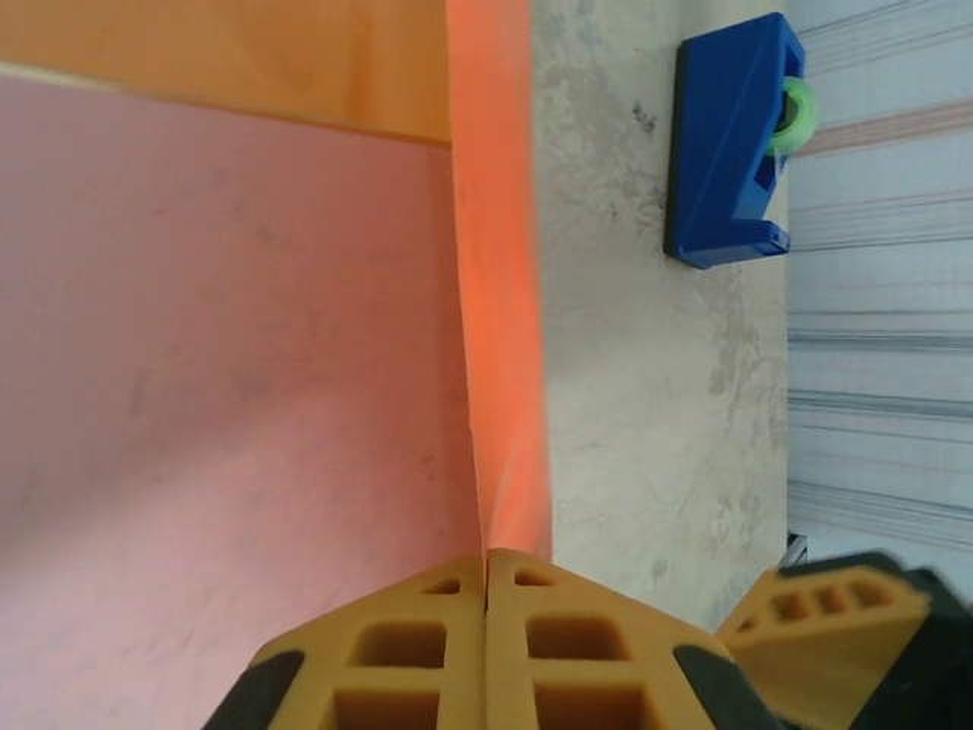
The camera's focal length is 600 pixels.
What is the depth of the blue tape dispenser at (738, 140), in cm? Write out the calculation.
Actual span ≈ 8.5 cm
Endpoints: (671, 136), (803, 144)
Span in pixels = sqrt((803 - 671)^2 + (144 - 136)^2) = 132 px
Depth = focal length * actual span / span in pixels = 600 * 8.5 / 132 = 38.6 cm
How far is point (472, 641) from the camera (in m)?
0.066
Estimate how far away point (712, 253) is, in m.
0.400
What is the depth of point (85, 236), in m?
0.156
